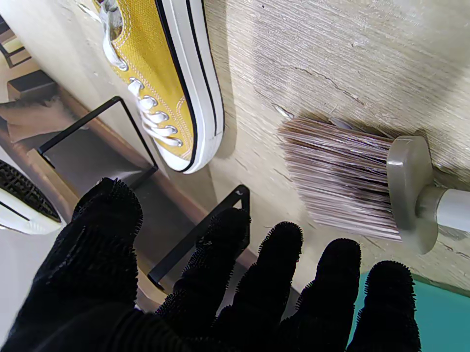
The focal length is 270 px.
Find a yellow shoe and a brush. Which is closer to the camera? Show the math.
Yellow shoe: pixel (156, 47), depth ~ 17.1 cm
Brush: pixel (361, 172), depth ~ 14.9 cm
Depths: 14.9 < 17.1
Answer: brush
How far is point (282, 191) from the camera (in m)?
0.268
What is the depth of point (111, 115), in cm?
59.4
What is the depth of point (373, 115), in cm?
13.9
